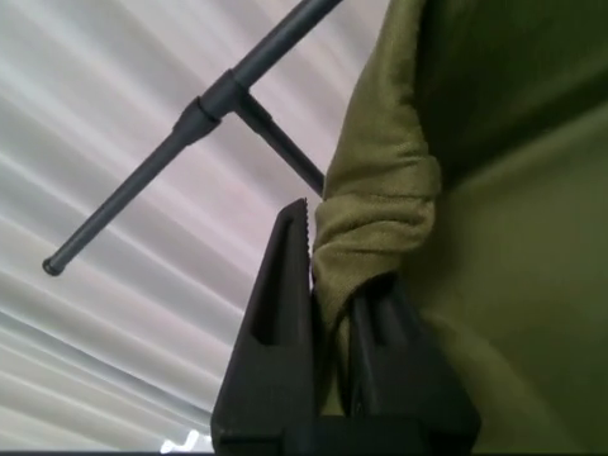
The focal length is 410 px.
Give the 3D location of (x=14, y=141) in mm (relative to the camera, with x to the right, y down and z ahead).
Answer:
(-738, -222, 1006)

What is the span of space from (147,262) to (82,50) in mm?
637

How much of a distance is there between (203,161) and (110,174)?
253 mm

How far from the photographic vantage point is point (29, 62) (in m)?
0.911

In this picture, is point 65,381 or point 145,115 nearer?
point 145,115

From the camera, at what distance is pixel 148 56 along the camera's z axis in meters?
0.942

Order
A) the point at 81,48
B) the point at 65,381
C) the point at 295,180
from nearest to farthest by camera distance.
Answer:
the point at 81,48
the point at 295,180
the point at 65,381

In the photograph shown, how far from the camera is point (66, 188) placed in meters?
1.099

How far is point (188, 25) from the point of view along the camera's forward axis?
916mm

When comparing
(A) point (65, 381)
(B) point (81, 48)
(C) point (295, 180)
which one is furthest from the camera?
(A) point (65, 381)

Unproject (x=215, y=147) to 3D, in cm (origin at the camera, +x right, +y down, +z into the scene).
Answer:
(-23.8, -21.7, 110.2)

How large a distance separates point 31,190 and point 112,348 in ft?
2.195

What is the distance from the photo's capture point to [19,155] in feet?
3.374

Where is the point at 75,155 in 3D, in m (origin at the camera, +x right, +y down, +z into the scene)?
(-0.602, -0.192, 1.052)

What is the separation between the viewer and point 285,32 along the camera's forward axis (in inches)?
15.26

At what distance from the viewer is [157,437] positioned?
1833 mm

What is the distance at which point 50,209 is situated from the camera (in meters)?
1.129

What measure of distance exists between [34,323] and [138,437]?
2.588 ft

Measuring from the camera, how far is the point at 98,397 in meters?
1.604

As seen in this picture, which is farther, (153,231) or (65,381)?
(65,381)

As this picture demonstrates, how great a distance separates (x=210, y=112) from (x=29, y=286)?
1.191 m

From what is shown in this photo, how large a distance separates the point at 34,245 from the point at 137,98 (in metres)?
0.576
